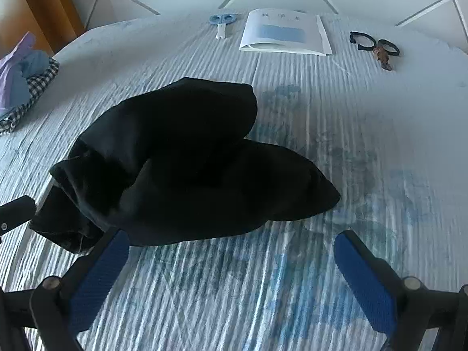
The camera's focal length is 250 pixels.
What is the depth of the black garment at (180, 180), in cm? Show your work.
Actual size ≈ 13.9 cm
Edges: (168, 85), (189, 240)
Size in pixels = sqrt((189 - 168)^2 + (240 - 85)^2) = 156 px
Distance = focal length * actual size / size in pixels = 250 * 13.9 / 156 = 22.3 cm
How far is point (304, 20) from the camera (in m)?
0.48
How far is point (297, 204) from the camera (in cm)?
23.7
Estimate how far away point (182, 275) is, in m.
0.24
